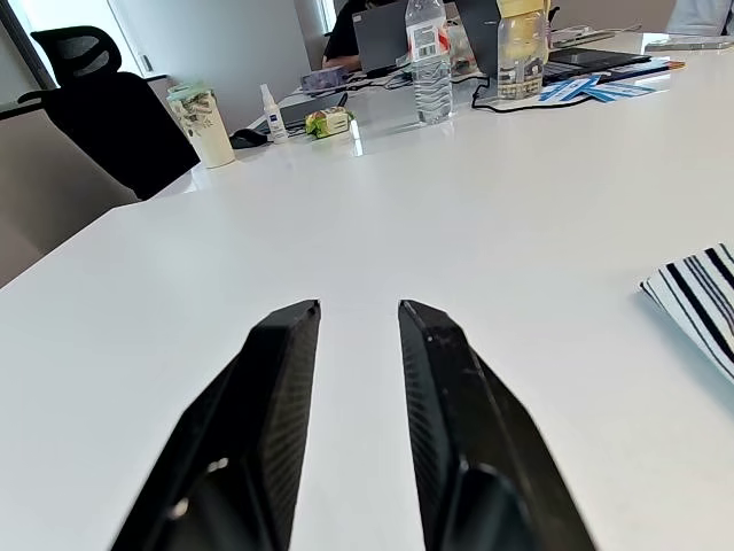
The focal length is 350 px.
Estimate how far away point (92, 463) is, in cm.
21.0
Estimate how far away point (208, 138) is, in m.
0.72
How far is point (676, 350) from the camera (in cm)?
18.2
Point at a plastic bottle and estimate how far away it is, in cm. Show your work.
Pixel: (439, 100)
Edge pixels: (412, 63), (450, 58)
Span in the image = sqrt((450 - 412)^2 + (63 - 58)^2) = 38 px
Real span ≈ 6.4 cm
Depth = focal length * real span / span in the image = 350 * 6.4 / 38 = 58.9 cm
